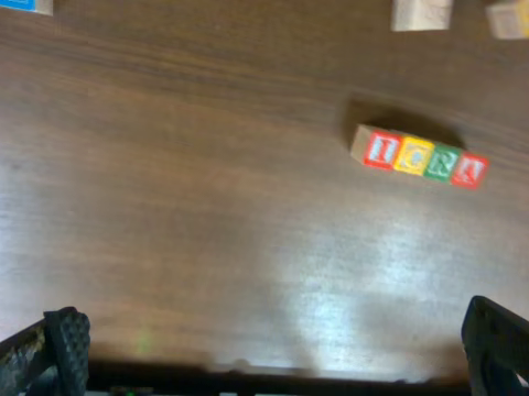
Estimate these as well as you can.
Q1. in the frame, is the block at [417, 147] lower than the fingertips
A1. no

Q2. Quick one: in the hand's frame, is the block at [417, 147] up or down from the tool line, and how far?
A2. down 25 mm

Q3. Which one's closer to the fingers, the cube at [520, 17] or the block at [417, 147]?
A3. block

